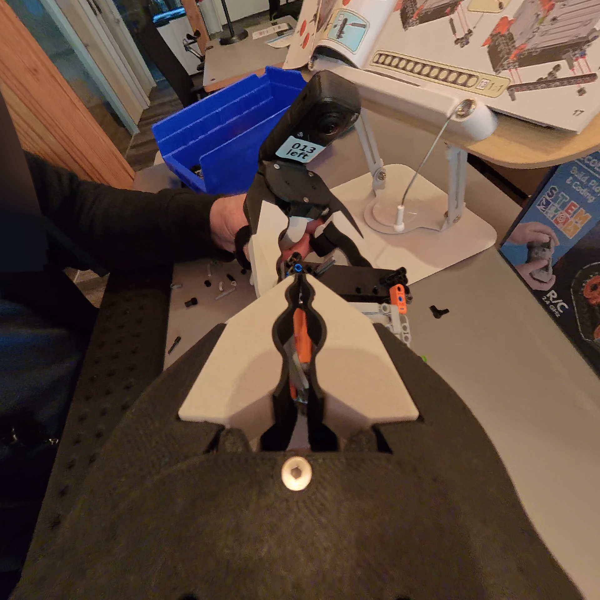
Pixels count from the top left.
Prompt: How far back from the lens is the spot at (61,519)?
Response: about 22.1cm

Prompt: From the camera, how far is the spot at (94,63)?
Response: about 296.5cm

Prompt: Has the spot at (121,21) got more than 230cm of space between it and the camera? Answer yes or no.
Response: yes

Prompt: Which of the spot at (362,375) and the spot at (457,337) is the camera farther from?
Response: the spot at (457,337)

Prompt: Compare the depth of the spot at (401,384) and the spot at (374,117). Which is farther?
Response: the spot at (374,117)

